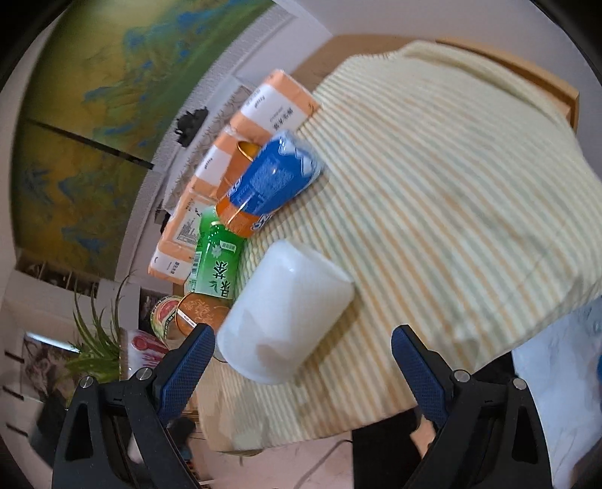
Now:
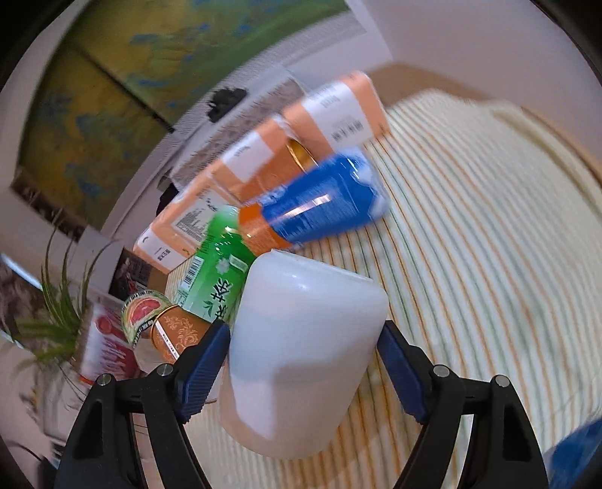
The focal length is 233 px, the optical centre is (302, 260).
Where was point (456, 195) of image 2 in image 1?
[373, 135]
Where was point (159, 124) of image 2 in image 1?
[137, 164]
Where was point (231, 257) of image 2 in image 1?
[221, 242]
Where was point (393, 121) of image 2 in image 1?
[321, 96]
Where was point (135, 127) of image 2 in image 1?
[116, 175]
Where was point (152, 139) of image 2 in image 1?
[135, 180]
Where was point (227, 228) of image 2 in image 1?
[212, 223]
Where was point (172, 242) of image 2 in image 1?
[178, 254]
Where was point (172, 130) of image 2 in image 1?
[151, 166]
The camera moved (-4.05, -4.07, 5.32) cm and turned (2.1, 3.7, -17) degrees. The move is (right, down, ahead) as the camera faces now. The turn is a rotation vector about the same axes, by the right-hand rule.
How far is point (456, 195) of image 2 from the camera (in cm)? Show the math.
Same point in image 1: (373, 135)
Lens distortion: too large to triangulate
Depth by eye ~ 16.5 cm
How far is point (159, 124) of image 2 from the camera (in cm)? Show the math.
Same point in image 1: (137, 164)
Lens distortion: too large to triangulate
Depth by eye ~ 121.2 cm
